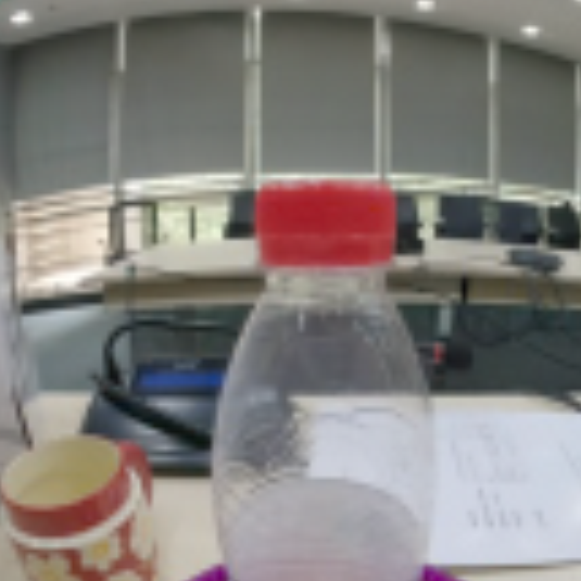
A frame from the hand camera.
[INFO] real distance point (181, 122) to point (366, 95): 6.2 ft
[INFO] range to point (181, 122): 14.9 ft
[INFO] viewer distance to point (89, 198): 14.8 ft
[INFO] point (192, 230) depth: 15.3 ft
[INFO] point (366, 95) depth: 15.4 ft
